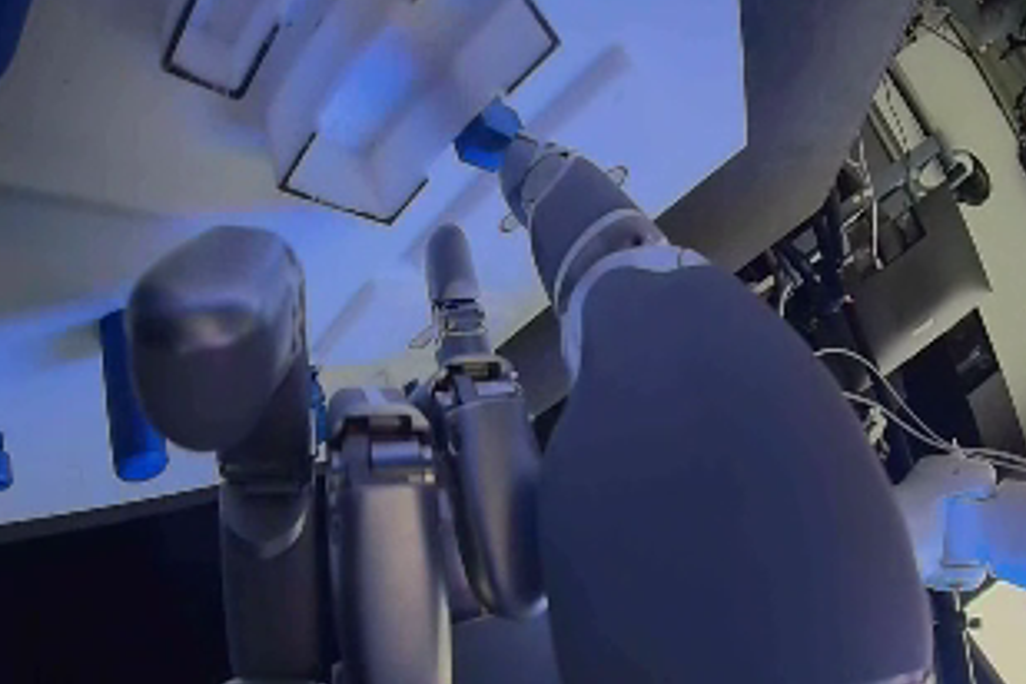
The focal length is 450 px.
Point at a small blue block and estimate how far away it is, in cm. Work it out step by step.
Location: (486, 144)
Edge pixels: (468, 162), (515, 115)
Span in the image = √((515 − 468)² + (162 − 115)²) = 66 px
Actual span ≈ 1.8 cm
Distance from the camera = focal length × actual span / span in the image = 450 × 1.8 / 66 = 12.3 cm
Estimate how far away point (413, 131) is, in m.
0.118
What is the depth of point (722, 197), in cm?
33.4
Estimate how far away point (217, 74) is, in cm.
7.1
